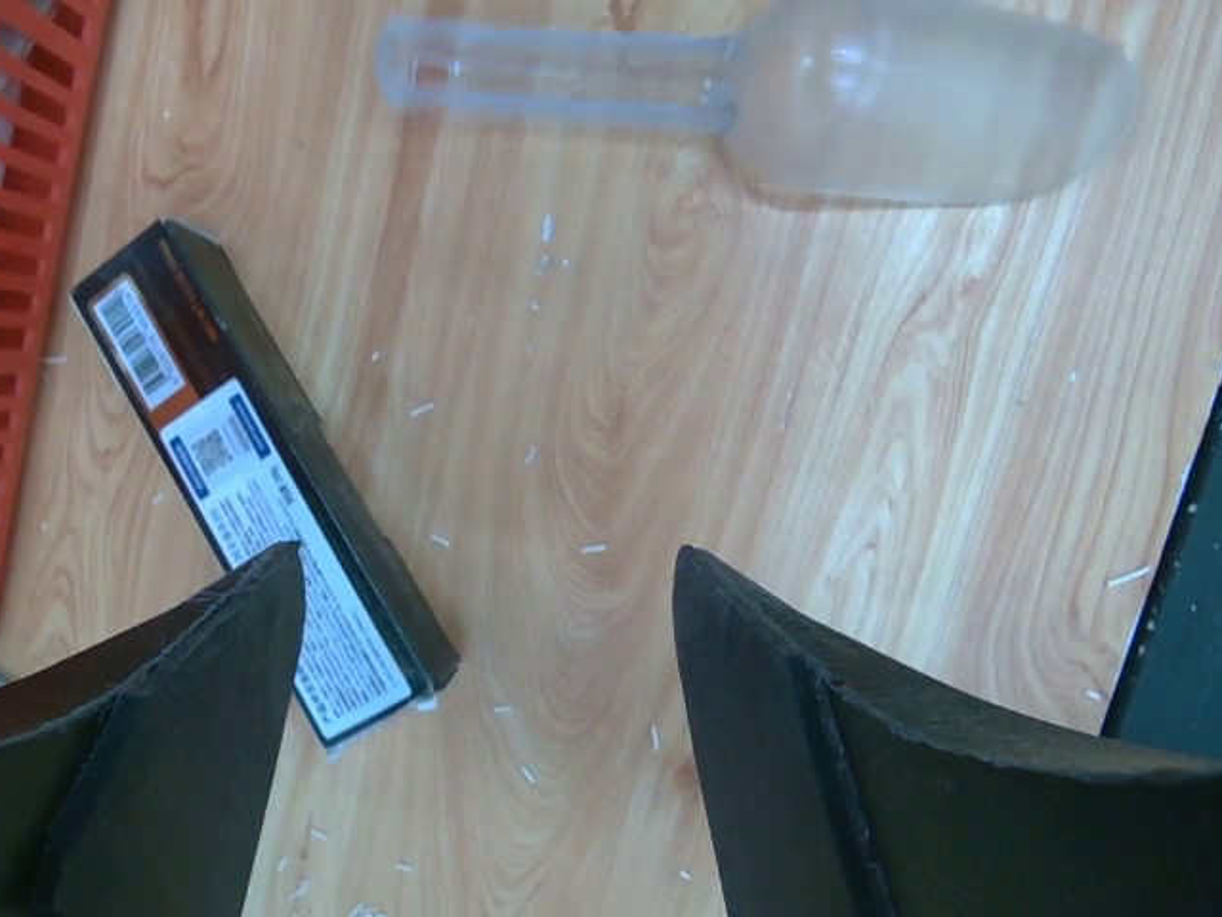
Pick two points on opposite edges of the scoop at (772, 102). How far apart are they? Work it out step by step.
Physical size ≈ 23.7 cm
Opposite edges: (392, 102), (1137, 102)
Size in pixels = 1137 − 392 = 745 px
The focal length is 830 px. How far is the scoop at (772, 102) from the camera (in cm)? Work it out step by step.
Distance from the camera = focal length × physical size ÷ size in pixels = 830 × 23.7 ÷ 745 = 26.4 cm
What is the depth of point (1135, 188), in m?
0.246
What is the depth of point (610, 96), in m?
0.281
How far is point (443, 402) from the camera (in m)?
0.303
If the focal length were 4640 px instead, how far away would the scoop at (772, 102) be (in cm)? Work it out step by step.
Distance from the camera = focal length × physical size ÷ size in pixels = 4640 × 23.7 ÷ 745 = 147.6 cm
